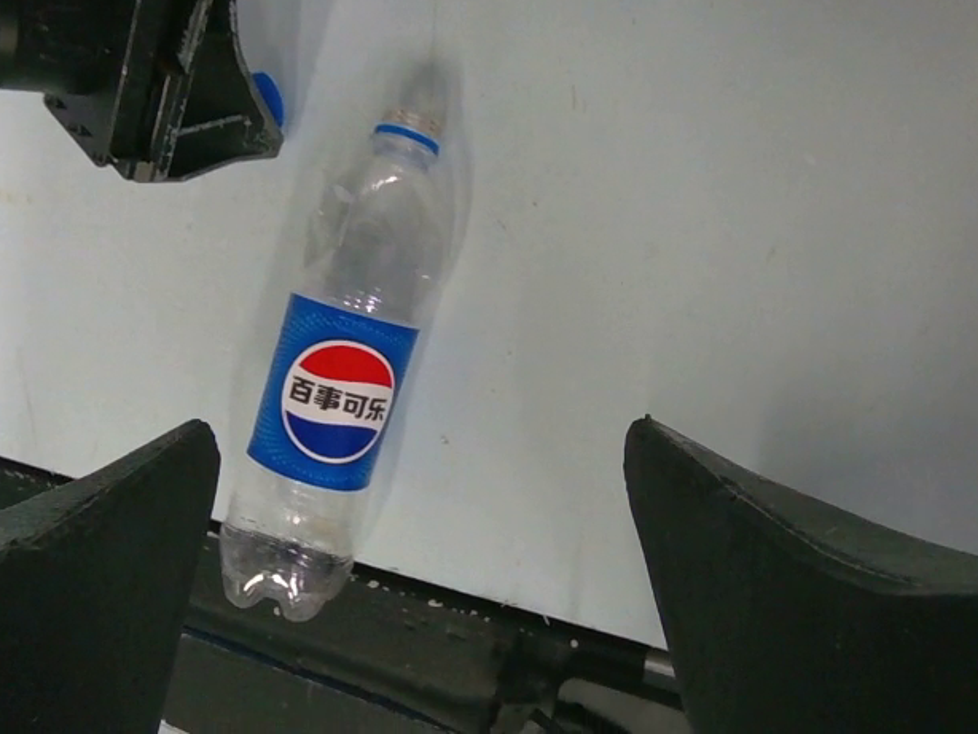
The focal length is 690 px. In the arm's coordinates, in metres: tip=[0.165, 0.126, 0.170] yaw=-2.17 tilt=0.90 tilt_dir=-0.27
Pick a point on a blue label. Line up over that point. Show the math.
Blue label: at (343, 352)
Spot straight below the gripper: (565, 373)
Gap right in the image ≈ -0.082 m
Gap up in the image ≈ 0.012 m
Image right, in the arm's axes = (cos(yaw), sin(yaw)) = (cos(-2.17), sin(-2.17)) = (-0.564, -0.826)
Image up, in the arm's axes = (-sin(yaw), cos(yaw)) = (0.826, -0.564)
Move = gap right * image right + gap up * image up = -0.082 * (-0.564, -0.826) + 0.012 * (0.826, -0.564) = (0.056, 0.061) m
New position = tip + move = (0.165, 0.126) + (0.056, 0.061) = (0.221, 0.187) m
Distance to move = sqrt(0.056^2 + 0.061^2) = 0.083 m
Lined up to begin with (within 0.02 m)? 0.083 >= 0.02, so no
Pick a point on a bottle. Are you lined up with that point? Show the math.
Bottle: at (379, 228)
Spot straight below the gripper: (565, 373)
Gap right in the image ≈ -0.084 m
Gap up in the image ≈ 0.068 m
Image right, in the arm's axes = (cos(yaw), sin(yaw)) = (cos(-2.17), sin(-2.17)) = (-0.564, -0.826)
Image up, in the arm's axes = (-sin(yaw), cos(yaw)) = (0.826, -0.564)
Move = gap right * image right + gap up * image up = -0.084 * (-0.564, -0.826) + 0.068 * (0.826, -0.564) = (0.104, 0.031) m
New position = tip + move = (0.165, 0.126) + (0.104, 0.031) = (0.269, 0.157) m
Distance to move = sqrt(0.104^2 + 0.031^2) = 0.109 m
Lined up (within 0.02 m)? 0.109 >= 0.02, so no
